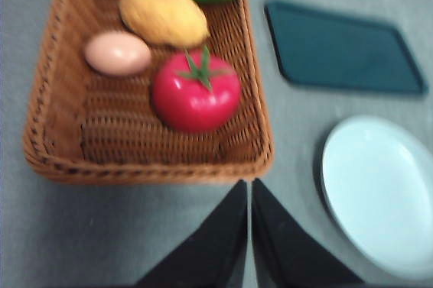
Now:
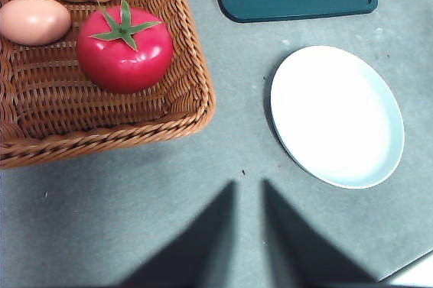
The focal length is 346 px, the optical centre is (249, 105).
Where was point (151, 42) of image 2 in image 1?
[223, 87]
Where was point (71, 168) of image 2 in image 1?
[121, 199]
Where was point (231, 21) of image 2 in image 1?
[288, 83]
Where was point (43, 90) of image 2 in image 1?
[111, 119]
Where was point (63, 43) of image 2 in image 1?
[137, 80]
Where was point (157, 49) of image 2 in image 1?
[228, 95]
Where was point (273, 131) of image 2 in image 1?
[321, 196]
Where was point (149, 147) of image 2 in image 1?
[199, 190]
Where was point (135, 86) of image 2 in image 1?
[200, 126]
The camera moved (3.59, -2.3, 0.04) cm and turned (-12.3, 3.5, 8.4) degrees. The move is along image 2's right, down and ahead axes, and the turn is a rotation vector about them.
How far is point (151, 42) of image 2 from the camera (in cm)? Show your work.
In image 1: (223, 87)
Lens distortion: small
With the camera's turn undone = (223, 87) rotated by (12.3, -3.5, -8.4) degrees = (192, 16)
Disparity in x = 192 - 151 = 41 px
Pixels from centre = 192 - 249 = -57 px
Depth = (focal length * move right - pixels from centre * move ahead) / disparity = (346 * 3.59 - (-57) * 0.04) / 41 = (1242.14 - (-2.28)) / 41 = 1244.42 / 41 = 30.4 cm
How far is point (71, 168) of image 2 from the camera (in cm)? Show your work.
In image 1: (121, 199)
Lens distortion: small
With the camera's turn undone = (121, 199) rotated by (12.3, -3.5, -8.4) degrees = (112, 143)
Disparity in x = 112 - 71 = 41 px
Pixels from centre = 112 - 249 = -137 px
Depth = (focal length * move right - pixels from centre * move ahead) / disparity = (346 * 3.59 - (-137) * 0.04) / 41 = (1242.14 - (-5.48)) / 41 = 1247.62 / 41 = 30.4 cm
